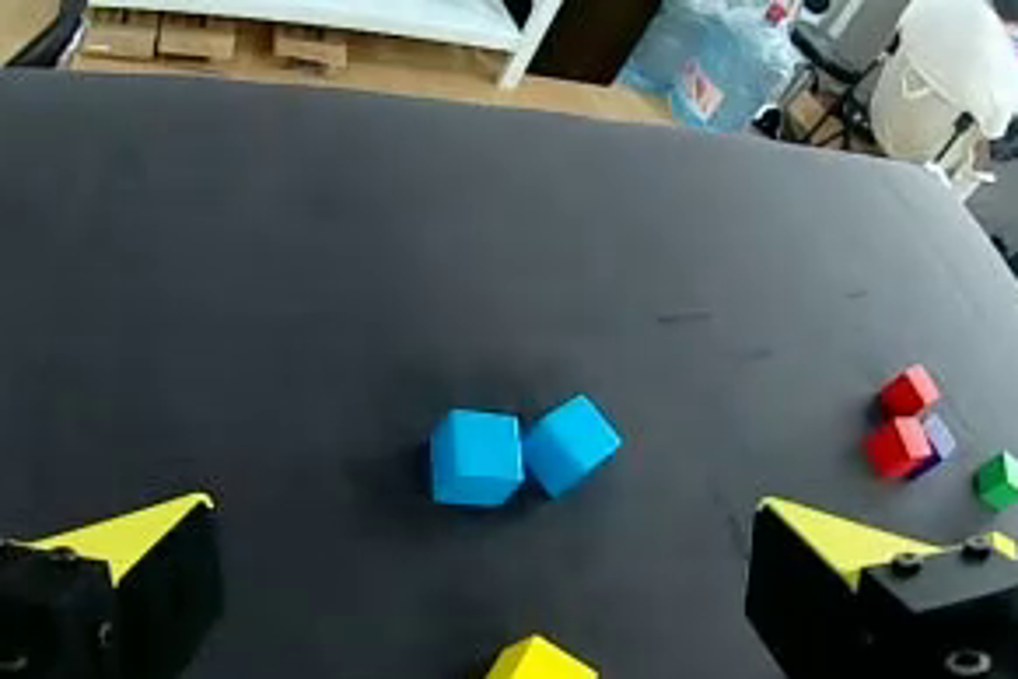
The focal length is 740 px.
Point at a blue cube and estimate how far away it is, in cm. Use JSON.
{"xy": [474, 442], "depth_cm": 28.9}
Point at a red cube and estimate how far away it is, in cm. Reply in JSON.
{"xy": [893, 449], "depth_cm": 40.7}
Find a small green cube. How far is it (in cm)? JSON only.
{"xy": [1002, 484], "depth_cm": 42.8}
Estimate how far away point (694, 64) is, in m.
2.205
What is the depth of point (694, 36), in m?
2.159
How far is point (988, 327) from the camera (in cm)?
63.4
